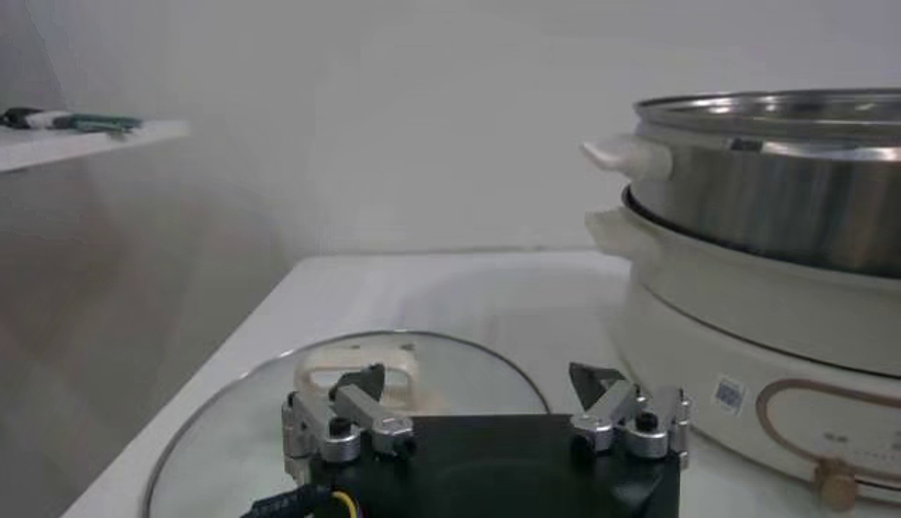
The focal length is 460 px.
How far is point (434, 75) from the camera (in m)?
0.603
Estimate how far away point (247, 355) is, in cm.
45.1
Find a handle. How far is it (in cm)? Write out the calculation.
Position in the image: (629, 155)
Edge pixels: (589, 157), (670, 157)
Size in the image = 670 − 589 = 81 px
Actual size ≈ 5.2 cm
Depth = focal length × actual size / size in the image = 460 × 5.2 / 81 = 29.5 cm
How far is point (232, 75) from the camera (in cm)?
61.3
